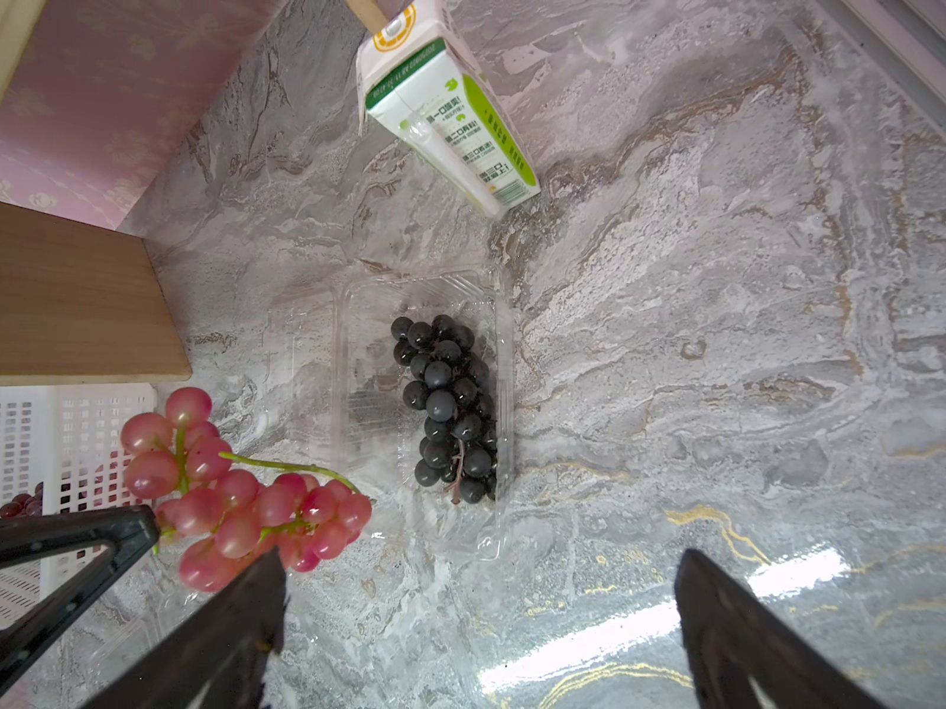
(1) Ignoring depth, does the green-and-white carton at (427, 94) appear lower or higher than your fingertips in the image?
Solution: higher
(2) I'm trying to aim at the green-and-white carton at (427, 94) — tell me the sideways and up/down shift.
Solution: 2.1 cm left, 10.2 cm up
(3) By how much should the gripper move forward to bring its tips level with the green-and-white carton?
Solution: 13.7 cm
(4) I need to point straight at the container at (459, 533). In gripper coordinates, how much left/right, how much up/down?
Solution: 1.2 cm left, 16.6 cm down
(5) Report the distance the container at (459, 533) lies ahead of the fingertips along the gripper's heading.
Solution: 15.0 cm
